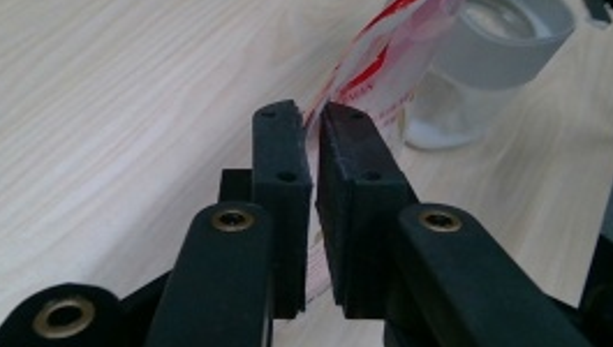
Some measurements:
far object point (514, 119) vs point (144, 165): point (514, 119)
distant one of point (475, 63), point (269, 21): point (269, 21)
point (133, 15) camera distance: 34.9 cm
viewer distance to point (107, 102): 30.4 cm
